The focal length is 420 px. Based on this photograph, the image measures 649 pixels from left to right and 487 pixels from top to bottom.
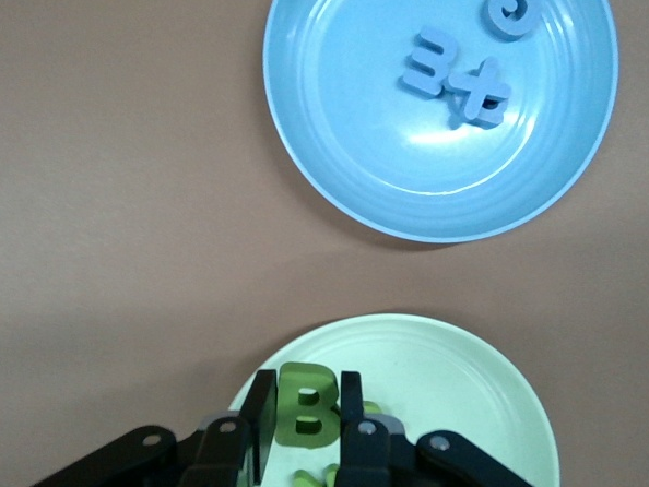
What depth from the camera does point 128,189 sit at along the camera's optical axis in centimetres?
25.5

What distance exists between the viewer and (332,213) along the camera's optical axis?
0.257 metres

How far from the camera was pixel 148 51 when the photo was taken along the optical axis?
0.831ft

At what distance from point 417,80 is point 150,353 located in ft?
0.744

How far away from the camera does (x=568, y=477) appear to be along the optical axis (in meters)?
0.264

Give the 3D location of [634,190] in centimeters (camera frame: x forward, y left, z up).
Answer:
(26.0, -19.5, 3.3)

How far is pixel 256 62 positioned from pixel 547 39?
0.572 feet

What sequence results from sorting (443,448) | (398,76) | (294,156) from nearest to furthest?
(443,448), (294,156), (398,76)

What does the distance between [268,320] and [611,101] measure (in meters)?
0.232

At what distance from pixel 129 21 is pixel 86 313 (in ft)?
0.578

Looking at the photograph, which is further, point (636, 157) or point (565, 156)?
point (636, 157)

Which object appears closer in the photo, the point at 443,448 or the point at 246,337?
the point at 443,448

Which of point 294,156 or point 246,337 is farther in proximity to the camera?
point 246,337

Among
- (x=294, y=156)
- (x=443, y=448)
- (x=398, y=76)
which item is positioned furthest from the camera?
(x=398, y=76)

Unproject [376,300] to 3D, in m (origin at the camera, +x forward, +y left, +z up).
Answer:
(0.259, -0.032, -0.035)

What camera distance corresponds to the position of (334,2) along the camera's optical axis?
0.245m

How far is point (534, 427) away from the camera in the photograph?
241 millimetres

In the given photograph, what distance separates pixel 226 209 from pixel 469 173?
0.147 m

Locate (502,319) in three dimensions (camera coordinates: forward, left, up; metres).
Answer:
(0.260, -0.111, -0.047)

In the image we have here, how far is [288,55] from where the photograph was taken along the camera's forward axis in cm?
23.8

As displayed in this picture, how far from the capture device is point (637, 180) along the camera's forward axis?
0.260 m

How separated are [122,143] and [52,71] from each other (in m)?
0.058

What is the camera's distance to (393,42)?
250 mm
